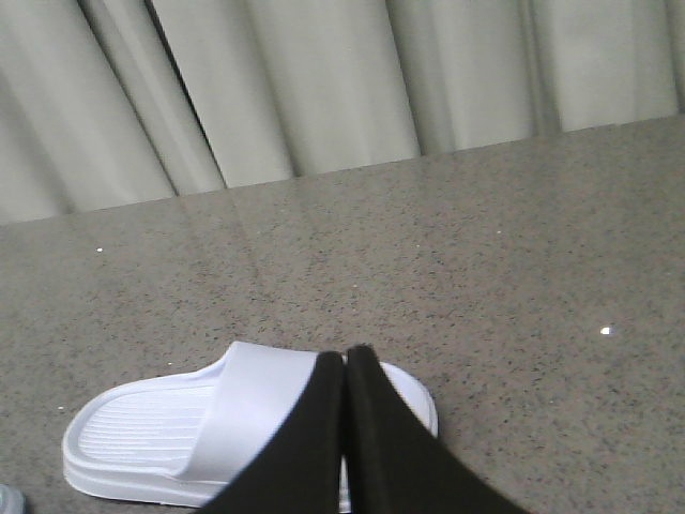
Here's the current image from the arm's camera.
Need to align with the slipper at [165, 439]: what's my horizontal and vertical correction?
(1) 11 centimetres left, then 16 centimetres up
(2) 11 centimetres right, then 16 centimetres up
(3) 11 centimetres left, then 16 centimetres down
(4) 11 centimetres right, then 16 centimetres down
(3) 11 centimetres left, then 16 centimetres down
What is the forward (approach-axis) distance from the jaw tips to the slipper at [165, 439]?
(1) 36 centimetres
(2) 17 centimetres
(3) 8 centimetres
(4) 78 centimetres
(2) 17 centimetres
